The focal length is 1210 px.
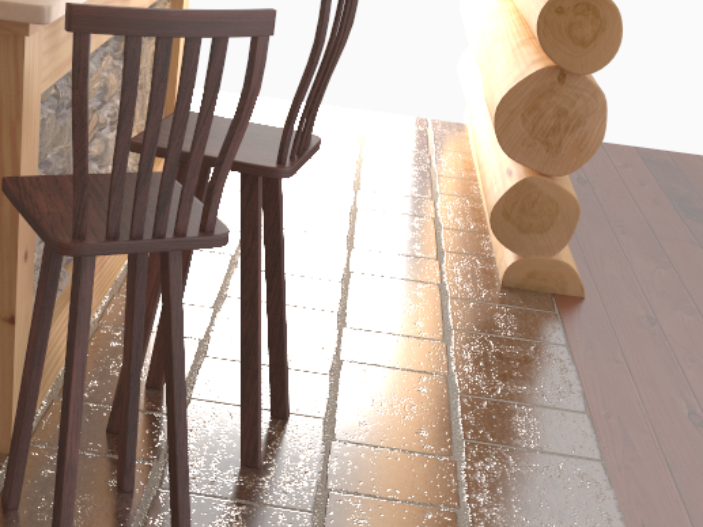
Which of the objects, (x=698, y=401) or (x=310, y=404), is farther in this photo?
(x=698, y=401)

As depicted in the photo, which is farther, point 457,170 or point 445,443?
point 457,170

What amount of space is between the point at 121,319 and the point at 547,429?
1.44 m

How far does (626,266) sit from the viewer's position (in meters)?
5.25

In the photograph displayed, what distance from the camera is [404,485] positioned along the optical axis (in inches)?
130

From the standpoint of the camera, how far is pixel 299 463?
332 centimetres

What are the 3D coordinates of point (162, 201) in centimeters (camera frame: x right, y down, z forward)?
(-37, -12, 236)

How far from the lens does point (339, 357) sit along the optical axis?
157 inches

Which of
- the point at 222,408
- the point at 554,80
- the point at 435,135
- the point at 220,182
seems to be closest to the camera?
the point at 220,182

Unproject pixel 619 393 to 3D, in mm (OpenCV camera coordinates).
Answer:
(877, 429, 4056)

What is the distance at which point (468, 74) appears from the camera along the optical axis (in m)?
6.88

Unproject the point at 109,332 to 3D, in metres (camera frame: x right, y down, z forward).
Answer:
(-0.80, 0.23, 3.93)

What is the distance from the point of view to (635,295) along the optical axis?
4.94 meters

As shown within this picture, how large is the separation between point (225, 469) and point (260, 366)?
0.30 meters

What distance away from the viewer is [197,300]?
4.27 meters

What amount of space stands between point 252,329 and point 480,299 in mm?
1685

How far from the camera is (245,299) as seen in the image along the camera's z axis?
10.3ft

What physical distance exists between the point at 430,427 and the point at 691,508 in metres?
0.76

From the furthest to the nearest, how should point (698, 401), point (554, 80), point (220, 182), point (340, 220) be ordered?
point (340, 220) > point (554, 80) > point (698, 401) > point (220, 182)

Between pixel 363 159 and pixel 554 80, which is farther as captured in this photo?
pixel 363 159

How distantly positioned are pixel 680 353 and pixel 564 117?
960 millimetres

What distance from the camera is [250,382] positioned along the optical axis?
3198mm

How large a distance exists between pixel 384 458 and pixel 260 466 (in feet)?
1.21
